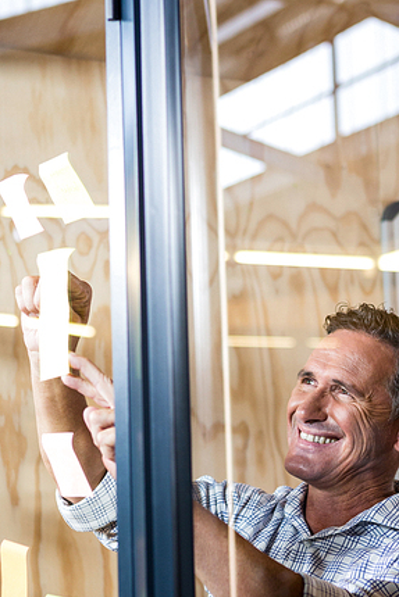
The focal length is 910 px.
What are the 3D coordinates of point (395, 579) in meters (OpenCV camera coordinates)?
(0.20, 0.29, 0.95)

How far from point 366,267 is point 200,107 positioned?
261 mm

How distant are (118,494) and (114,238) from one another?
0.29 meters

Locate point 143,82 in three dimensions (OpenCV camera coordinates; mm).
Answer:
(-64, -246, 1041)

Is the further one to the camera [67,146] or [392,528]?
[67,146]

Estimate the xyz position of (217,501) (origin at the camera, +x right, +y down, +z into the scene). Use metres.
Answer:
(0.02, 0.22, 0.98)

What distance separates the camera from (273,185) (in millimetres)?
1024

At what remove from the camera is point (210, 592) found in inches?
38.1

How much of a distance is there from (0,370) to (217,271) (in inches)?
16.7

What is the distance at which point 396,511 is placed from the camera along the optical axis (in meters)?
0.92

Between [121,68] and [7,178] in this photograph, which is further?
[7,178]

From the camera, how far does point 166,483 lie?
38.7 inches

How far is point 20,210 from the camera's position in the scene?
1.25 metres

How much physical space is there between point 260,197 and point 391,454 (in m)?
0.31

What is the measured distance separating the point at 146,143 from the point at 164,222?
0.10 meters

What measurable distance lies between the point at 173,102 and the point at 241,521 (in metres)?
0.47

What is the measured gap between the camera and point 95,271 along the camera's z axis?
109 cm

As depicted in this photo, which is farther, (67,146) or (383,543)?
(67,146)

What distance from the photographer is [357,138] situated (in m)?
1.02

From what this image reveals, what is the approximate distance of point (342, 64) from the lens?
1.03 metres

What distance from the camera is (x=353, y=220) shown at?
39.7 inches
